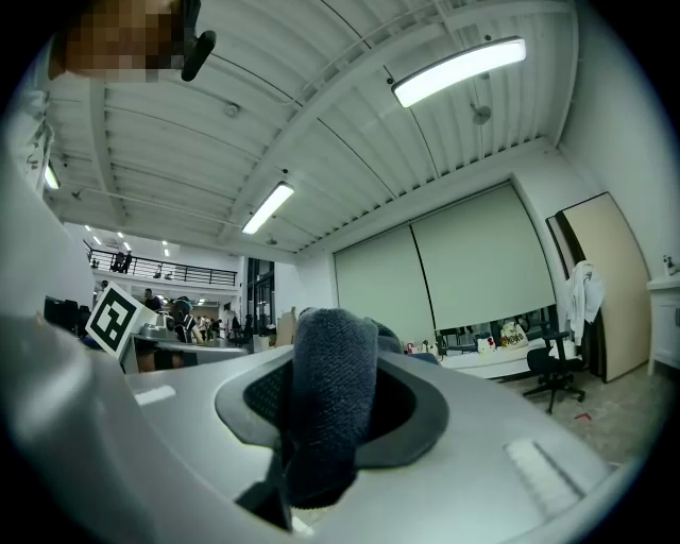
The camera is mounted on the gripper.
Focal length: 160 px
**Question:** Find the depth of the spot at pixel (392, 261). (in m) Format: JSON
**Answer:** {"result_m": 2.760}

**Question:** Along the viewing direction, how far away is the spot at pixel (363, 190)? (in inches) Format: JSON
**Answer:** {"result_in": 89.1}

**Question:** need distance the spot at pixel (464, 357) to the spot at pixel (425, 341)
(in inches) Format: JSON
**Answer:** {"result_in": 24.2}

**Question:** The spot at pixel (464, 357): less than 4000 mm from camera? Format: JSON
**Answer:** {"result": true}

